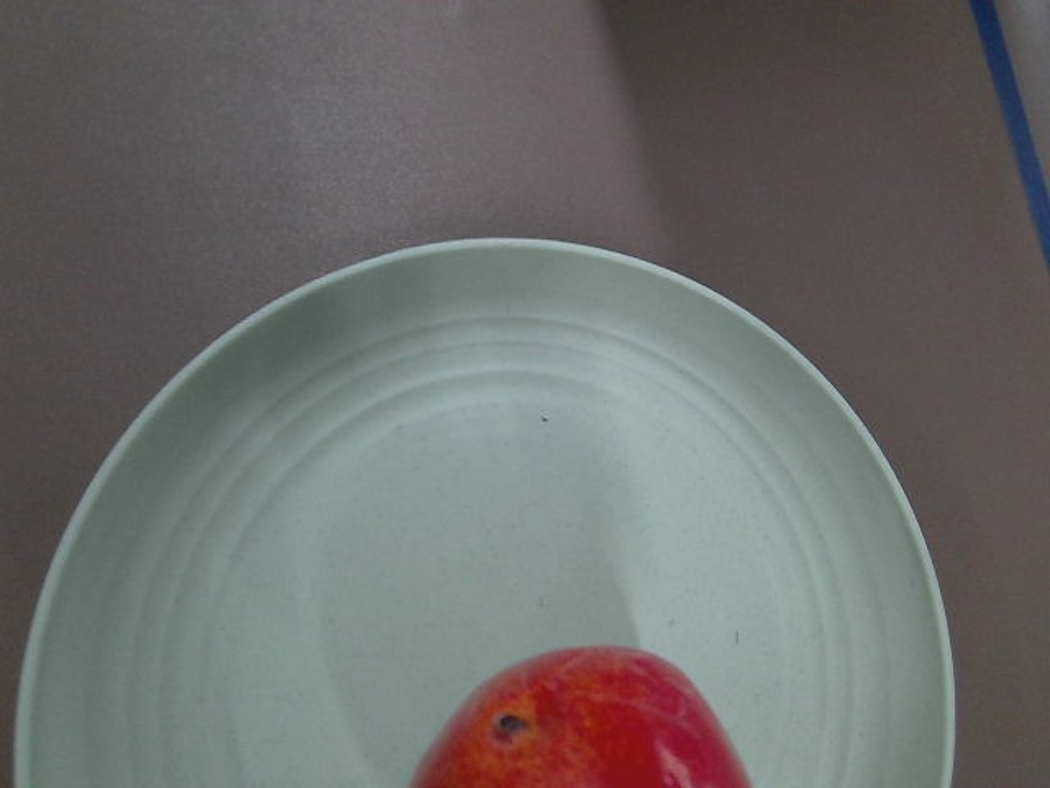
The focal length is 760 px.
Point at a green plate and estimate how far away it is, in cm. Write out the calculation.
Location: (491, 458)
Opposite edges: (76, 514), (913, 514)
Size in pixels = 913 - 76 = 837 px
Physical size ≈ 21.3 cm
Depth = focal length × physical size / size in pixels = 760 × 21.3 / 837 = 19.3 cm
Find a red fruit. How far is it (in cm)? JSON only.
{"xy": [581, 723], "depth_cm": 18.0}
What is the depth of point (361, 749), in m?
0.194
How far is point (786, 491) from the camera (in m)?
0.221
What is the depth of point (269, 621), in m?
0.194
